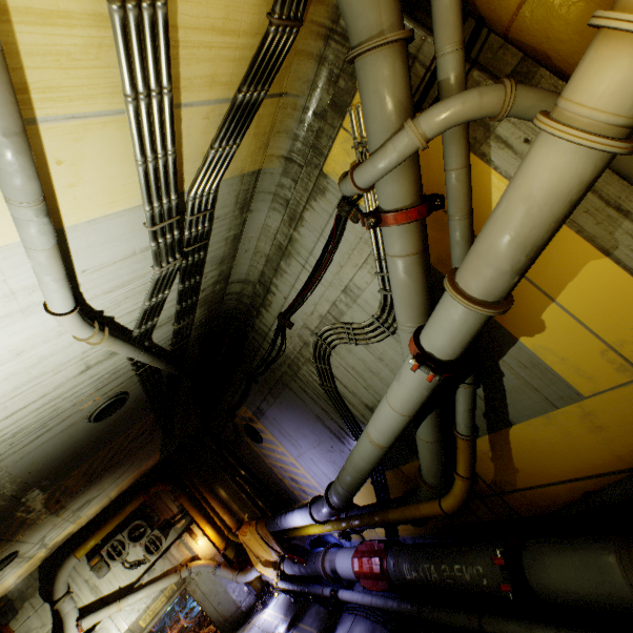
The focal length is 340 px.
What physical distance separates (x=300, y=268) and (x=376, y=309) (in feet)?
5.24

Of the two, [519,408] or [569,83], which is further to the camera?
[519,408]

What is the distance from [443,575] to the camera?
5937 mm

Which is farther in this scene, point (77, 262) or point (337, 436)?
point (337, 436)

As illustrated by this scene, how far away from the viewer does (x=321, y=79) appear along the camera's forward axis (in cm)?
407

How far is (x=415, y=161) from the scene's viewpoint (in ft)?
11.4

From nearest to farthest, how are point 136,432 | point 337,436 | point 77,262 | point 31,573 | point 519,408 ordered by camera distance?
point 77,262
point 519,408
point 337,436
point 136,432
point 31,573

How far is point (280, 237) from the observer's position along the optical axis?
596 centimetres

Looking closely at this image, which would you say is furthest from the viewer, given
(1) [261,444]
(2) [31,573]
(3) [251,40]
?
(2) [31,573]

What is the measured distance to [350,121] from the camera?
4092mm

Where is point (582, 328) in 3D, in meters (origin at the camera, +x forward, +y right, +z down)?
(3.82, 2.96, 0.13)

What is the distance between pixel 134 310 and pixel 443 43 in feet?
16.5

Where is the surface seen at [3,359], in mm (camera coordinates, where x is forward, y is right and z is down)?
(3790, -3580, 483)

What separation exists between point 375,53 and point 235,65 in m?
1.38

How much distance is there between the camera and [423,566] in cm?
637

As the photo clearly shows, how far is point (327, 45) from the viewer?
150 inches

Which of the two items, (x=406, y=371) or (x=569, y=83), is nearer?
(x=569, y=83)

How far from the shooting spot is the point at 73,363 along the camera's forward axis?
16.0 ft

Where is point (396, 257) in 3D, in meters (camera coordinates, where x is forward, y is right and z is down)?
(3.90, 0.93, -0.69)

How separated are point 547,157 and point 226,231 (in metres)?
4.38

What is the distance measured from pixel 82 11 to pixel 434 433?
5.78 m

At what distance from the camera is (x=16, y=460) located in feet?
18.6

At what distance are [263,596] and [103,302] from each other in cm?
1503
